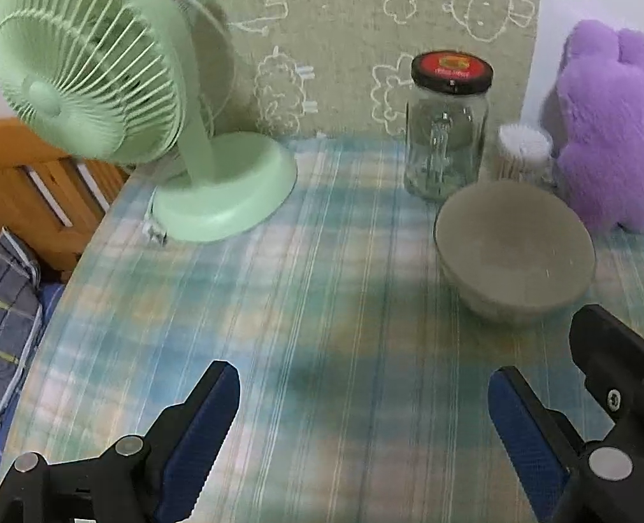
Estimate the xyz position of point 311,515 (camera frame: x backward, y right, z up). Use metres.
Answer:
(-0.221, -0.011, -0.169)

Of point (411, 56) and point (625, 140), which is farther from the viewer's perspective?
point (411, 56)

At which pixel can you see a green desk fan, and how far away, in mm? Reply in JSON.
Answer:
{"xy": [102, 105], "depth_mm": 215}

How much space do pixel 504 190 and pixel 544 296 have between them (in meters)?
0.101

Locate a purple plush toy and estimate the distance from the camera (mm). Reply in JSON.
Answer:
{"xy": [616, 130], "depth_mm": 267}

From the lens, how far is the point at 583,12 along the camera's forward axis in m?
0.268

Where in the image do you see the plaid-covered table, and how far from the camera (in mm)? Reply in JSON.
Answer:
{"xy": [332, 390], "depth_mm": 275}

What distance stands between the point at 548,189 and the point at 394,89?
20.4 cm

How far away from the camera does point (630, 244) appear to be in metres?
0.311

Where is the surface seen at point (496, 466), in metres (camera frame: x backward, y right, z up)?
(-0.222, 0.116, -0.141)

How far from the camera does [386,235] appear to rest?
0.358 meters

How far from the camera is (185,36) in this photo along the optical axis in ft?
0.674

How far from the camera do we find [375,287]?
1.069ft

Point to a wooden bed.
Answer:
(7, 188)

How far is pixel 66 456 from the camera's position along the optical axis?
25.8 cm

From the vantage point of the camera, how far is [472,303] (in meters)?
0.251

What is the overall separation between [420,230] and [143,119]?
0.256m

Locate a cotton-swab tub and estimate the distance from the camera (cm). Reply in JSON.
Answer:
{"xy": [523, 149], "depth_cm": 31.3}

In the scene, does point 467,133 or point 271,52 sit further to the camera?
point 271,52

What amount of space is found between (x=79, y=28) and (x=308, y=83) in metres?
0.290

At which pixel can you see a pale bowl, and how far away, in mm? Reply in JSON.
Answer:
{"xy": [513, 259], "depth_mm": 264}

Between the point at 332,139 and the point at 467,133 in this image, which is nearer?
the point at 467,133

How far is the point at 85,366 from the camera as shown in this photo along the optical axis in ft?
1.021
